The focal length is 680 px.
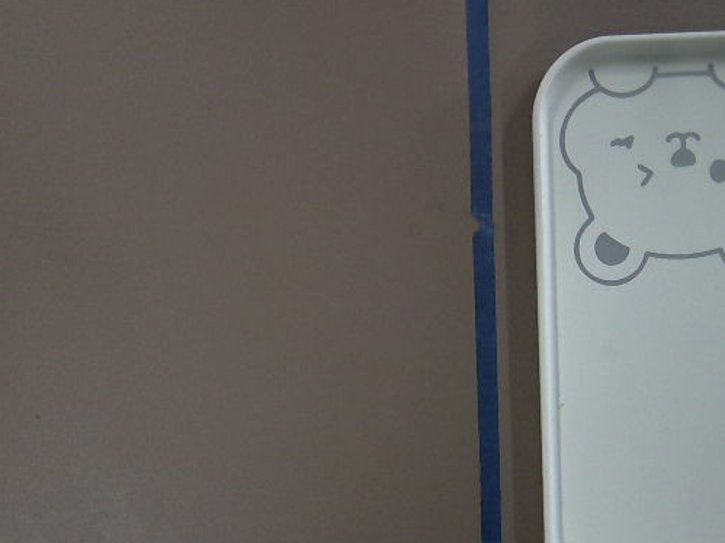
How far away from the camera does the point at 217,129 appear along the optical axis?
0.313 m

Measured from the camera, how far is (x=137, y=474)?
1.057 ft

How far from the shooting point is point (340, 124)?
0.313m

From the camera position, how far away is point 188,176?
0.314 metres

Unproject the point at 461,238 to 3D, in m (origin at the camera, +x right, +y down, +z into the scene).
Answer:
(0.046, -0.015, 0.316)

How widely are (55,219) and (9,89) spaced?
0.062 metres

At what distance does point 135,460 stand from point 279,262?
11.8 cm

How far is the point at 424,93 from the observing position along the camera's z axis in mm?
312

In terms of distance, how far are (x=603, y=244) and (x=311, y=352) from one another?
0.146 m

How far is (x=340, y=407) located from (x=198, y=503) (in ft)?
0.273

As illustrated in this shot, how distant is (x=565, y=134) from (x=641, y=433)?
0.146 meters

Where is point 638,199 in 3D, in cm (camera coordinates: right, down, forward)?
(12.8, -3.3, 31.5)

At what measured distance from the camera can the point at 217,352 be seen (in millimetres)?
319

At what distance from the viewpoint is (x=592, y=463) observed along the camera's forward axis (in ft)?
1.050

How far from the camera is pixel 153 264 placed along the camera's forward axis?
1.039ft

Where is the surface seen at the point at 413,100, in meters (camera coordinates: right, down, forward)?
(0.023, -0.078, 0.313)

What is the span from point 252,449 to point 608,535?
177 millimetres

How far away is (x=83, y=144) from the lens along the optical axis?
12.34 inches
